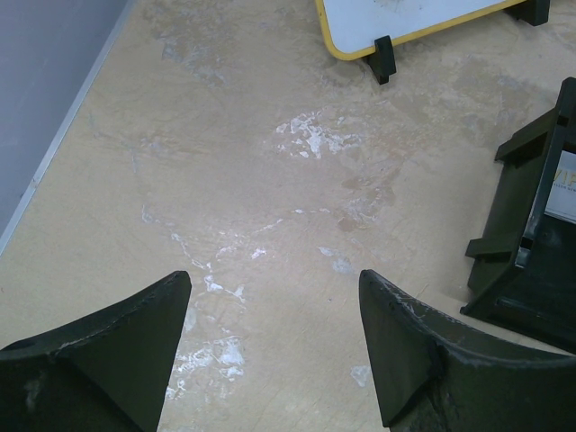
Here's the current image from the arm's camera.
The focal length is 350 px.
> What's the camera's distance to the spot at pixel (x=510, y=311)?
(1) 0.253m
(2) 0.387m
(1)
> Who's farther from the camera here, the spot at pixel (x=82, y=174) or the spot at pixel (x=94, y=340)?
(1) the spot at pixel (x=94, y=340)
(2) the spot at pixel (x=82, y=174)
(2)
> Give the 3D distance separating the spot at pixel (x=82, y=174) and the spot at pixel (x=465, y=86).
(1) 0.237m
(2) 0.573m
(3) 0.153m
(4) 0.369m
(4)
